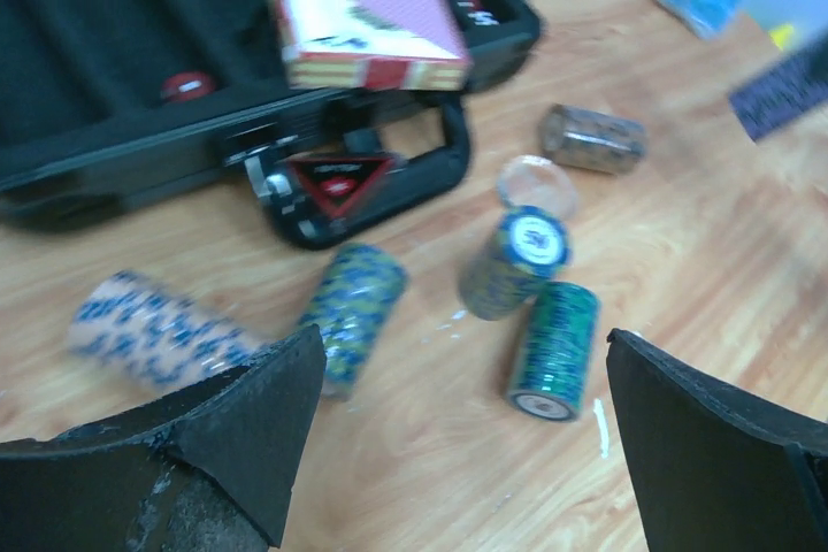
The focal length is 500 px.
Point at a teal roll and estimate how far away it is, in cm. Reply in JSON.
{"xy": [547, 384], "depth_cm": 24.6}
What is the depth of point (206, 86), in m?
0.234
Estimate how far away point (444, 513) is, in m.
0.240
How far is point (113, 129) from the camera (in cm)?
20.4
